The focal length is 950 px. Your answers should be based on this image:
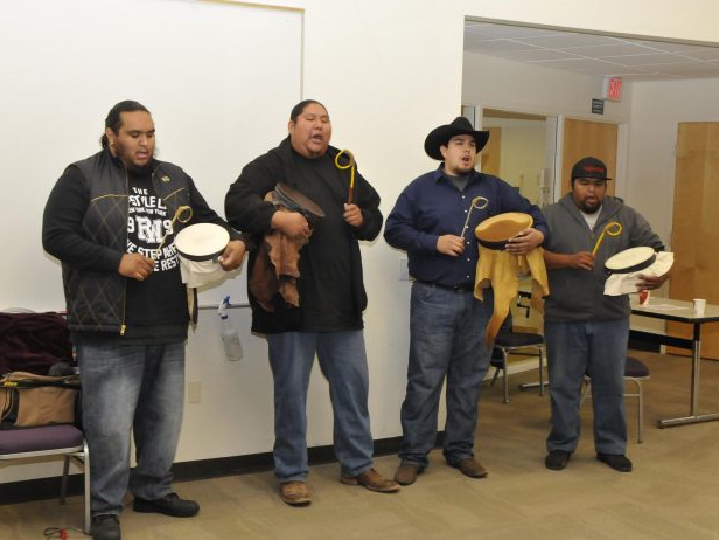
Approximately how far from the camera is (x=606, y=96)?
8.18 m

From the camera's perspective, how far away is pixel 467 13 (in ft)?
16.6

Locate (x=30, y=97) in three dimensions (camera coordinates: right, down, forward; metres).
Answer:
(-1.38, -0.72, 3.99)

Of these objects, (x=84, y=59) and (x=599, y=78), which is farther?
(x=599, y=78)

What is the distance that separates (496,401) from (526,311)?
1.35m

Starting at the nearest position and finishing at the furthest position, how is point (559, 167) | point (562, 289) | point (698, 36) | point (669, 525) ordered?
point (669, 525), point (562, 289), point (698, 36), point (559, 167)

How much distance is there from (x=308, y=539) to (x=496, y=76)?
4317 mm

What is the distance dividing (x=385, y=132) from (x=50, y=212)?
1.90 metres

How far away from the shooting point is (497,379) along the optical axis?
283 inches

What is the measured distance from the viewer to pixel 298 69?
4604 mm

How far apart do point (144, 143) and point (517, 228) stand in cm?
174

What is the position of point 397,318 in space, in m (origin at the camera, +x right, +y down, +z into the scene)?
(0.20, 0.26, 5.02)

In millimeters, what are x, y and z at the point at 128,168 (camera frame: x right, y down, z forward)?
(-911, -399, 3749)

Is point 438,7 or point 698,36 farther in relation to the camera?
point 698,36

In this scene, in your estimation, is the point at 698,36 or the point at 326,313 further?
the point at 698,36

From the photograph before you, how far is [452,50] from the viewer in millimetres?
5057

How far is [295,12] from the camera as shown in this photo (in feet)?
15.0

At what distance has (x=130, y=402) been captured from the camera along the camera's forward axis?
3760mm

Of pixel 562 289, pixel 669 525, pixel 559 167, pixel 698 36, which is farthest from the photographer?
pixel 559 167

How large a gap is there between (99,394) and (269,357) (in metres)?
1.00

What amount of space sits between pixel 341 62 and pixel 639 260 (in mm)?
1748

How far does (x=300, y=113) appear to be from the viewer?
415 cm

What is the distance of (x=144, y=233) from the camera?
3737mm
